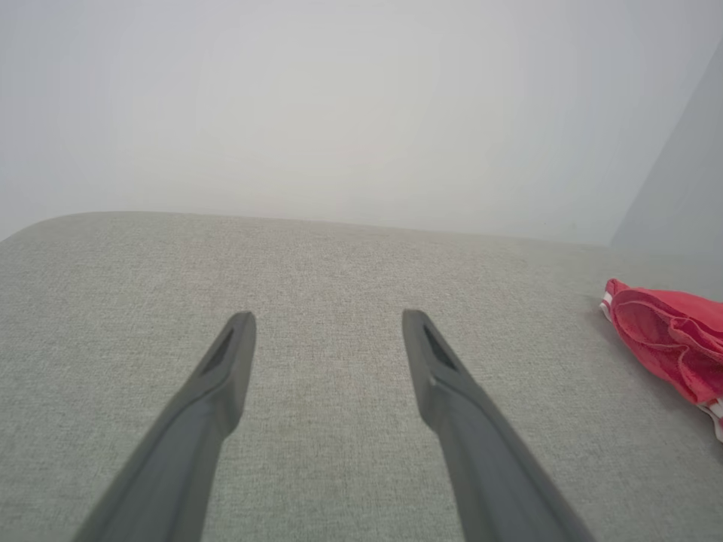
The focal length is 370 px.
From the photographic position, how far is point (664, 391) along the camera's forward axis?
0.905ft

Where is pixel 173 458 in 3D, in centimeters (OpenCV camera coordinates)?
(-3.2, 3.2, 5.9)

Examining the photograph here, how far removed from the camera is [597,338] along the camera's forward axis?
1.033 feet

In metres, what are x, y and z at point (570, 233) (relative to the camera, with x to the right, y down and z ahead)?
(0.423, -0.075, 0.769)

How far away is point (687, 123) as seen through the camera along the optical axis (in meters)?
0.678

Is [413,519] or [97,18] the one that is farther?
[97,18]

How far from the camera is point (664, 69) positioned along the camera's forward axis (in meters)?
0.622

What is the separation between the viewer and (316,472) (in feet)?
0.614

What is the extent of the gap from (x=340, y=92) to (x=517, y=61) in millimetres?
279

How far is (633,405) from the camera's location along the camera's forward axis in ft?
0.853

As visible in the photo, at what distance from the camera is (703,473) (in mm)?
225

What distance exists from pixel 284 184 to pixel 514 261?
0.398m

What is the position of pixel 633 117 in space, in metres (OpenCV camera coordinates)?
(0.471, -0.266, 0.660)

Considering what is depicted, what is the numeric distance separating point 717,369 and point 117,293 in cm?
44.2

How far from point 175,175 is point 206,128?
0.097 m

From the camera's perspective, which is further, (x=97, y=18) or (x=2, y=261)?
(x=97, y=18)

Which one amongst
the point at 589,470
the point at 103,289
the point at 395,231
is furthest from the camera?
the point at 395,231

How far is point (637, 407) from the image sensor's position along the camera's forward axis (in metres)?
0.258

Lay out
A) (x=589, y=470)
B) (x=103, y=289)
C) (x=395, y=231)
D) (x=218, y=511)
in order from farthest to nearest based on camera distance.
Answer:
(x=395, y=231)
(x=103, y=289)
(x=589, y=470)
(x=218, y=511)

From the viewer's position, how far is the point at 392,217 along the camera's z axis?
2.284 feet

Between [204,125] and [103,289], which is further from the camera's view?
[204,125]

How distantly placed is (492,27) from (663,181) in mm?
467

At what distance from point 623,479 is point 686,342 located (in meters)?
0.110
